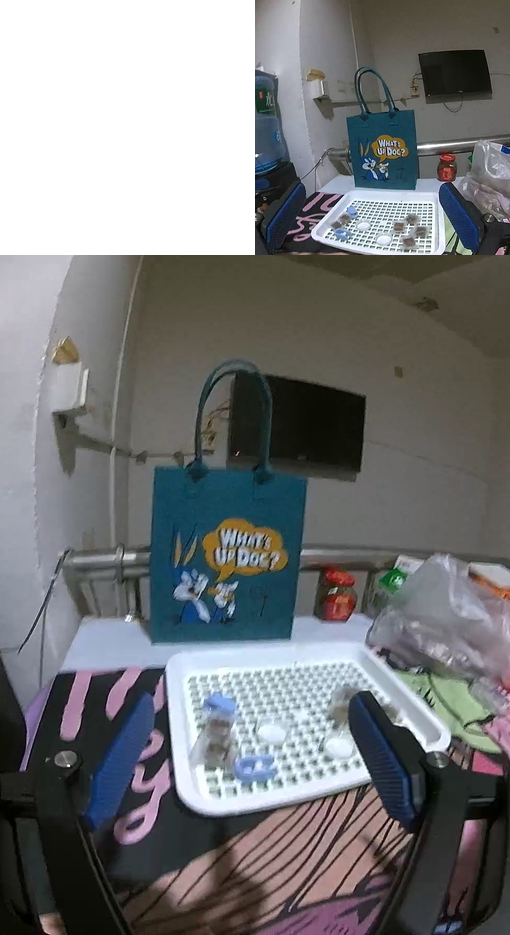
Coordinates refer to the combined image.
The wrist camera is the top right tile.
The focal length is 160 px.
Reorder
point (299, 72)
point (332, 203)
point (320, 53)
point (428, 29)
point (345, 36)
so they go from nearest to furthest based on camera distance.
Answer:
point (332, 203) → point (299, 72) → point (320, 53) → point (345, 36) → point (428, 29)

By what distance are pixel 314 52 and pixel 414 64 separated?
1.21m

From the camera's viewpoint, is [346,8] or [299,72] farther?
[346,8]

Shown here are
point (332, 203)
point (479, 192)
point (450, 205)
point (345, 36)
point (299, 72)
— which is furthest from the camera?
point (345, 36)

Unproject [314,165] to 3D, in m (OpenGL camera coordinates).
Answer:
(-0.306, -0.167, -0.654)

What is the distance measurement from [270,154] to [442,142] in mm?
705

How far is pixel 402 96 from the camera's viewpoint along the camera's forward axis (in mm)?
1711

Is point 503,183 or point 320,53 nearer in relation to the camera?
point 503,183

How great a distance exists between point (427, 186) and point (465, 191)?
0.18 meters

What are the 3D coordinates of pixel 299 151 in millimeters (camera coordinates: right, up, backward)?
(-382, -105, -662)

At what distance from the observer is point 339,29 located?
95.1cm

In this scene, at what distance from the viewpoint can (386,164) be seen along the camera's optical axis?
1.996ft

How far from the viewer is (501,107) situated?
1.41 m

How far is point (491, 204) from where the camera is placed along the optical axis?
31.9 centimetres

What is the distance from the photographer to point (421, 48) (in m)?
1.58

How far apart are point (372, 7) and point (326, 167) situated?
1969 mm

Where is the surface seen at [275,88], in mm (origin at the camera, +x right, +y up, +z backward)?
(-525, 202, -647)

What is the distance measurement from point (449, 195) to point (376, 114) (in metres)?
0.53

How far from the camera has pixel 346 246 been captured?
0.882 ft

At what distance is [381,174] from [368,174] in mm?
56

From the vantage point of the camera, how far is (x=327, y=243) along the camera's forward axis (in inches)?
10.86

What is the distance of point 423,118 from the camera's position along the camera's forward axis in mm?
1687

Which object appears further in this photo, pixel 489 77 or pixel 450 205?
pixel 489 77
